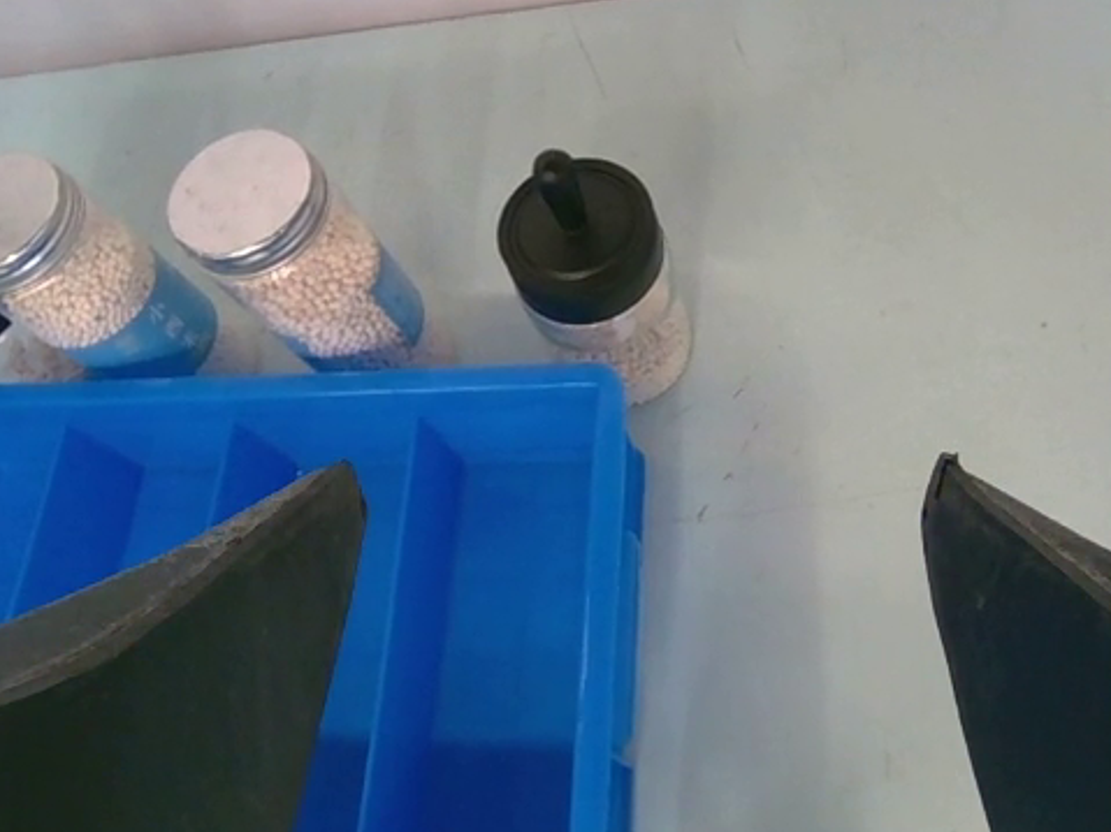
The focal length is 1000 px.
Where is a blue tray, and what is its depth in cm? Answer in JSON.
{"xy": [1, 492], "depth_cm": 48.9}
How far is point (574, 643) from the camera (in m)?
0.420
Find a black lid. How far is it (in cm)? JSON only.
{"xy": [581, 244], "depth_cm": 37.3}
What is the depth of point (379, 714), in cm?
36.8
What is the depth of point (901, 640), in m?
0.403
